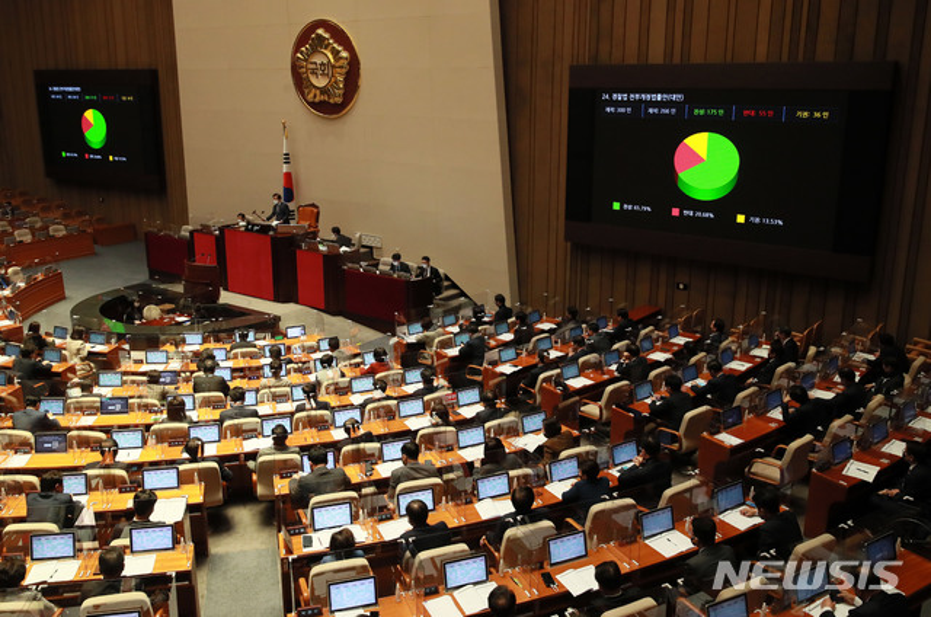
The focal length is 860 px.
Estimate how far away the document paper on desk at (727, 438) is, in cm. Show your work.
Edge pixels: (715, 434), (739, 444)
Physical span ~ 27.5 cm
Apparent span = sqrt((739 - 715)**2 + (444 - 434)**2) = 26 px
Depth = focal length * physical span / apparent span = 860 * 27.5 / 26 = 909.6 cm
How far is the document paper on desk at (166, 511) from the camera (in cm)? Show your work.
Edge pixels: (153, 510), (186, 510)
Physical span ~ 29.3 cm
Apparent span = 186 - 153 = 33 px
Depth = focal length * physical span / apparent span = 860 * 29.3 / 33 = 763.6 cm
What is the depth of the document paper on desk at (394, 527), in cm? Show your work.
Edge pixels: (379, 532), (410, 525)
Physical span ~ 27.3 cm
Apparent span = sqrt((410 - 379)**2 + (532 - 525)**2) = 32 px
Depth = focal length * physical span / apparent span = 860 * 27.3 / 32 = 733.7 cm
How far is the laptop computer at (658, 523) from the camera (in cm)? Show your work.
Edge pixels: (640, 527), (673, 518)
Physical span ~ 29.2 cm
Apparent span = sqrt((673 - 640)**2 + (527 - 518)**2) = 34 px
Depth = focal length * physical span / apparent span = 860 * 29.2 / 34 = 738.6 cm
